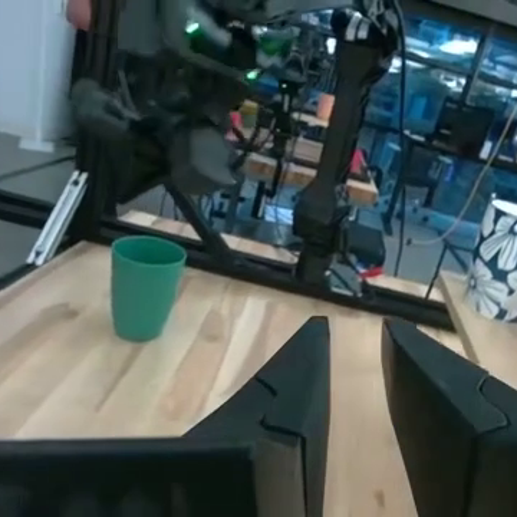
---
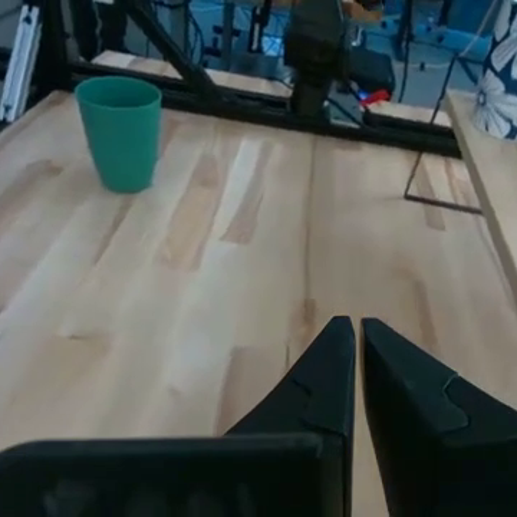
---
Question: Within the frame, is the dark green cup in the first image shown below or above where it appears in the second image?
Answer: below

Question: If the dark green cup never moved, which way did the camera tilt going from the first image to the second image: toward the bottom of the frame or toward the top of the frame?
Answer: toward the bottom of the frame

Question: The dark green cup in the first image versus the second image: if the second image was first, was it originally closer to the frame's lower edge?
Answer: no

